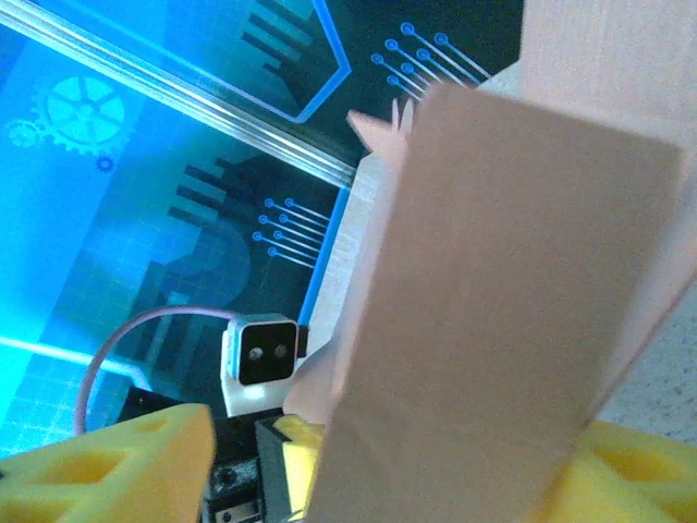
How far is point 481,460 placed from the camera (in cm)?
6.5

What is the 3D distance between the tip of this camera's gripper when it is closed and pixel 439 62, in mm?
567

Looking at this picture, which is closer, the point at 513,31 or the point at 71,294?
the point at 513,31

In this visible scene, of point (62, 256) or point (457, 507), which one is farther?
point (62, 256)

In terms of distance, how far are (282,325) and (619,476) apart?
0.24m

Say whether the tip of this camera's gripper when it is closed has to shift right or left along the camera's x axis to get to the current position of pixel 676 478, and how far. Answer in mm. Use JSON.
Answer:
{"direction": "right", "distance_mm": 46}

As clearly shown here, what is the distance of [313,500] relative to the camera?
0.08 m

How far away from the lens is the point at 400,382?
2.53 inches

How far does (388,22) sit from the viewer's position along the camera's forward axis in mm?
520

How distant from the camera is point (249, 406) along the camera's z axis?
28.0cm

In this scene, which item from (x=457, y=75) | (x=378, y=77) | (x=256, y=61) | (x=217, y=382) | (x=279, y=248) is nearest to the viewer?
(x=457, y=75)

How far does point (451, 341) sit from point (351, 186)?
881 millimetres

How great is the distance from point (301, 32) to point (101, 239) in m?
0.48

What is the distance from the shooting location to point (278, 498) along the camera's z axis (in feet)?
0.75

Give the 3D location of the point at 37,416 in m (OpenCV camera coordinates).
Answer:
(-0.503, 0.243, 0.679)

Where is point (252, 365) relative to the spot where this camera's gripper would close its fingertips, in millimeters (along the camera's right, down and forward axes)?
(-65, 30, 182)

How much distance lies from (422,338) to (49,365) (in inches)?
32.32

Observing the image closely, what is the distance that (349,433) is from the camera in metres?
0.07

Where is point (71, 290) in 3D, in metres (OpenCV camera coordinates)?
(-0.471, 0.041, 0.714)

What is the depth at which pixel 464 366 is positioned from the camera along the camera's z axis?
0.06m

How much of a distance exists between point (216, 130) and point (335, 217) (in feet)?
0.97

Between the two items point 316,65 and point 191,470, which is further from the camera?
point 316,65

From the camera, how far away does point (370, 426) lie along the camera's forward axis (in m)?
0.07

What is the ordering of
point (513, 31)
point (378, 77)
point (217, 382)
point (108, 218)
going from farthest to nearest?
point (217, 382), point (108, 218), point (378, 77), point (513, 31)

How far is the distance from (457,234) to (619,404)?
283 mm

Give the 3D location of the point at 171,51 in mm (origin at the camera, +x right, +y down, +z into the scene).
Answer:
(-302, -362, 714)

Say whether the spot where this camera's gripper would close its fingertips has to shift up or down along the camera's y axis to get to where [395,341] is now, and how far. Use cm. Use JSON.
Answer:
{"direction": "up", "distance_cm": 2.3}
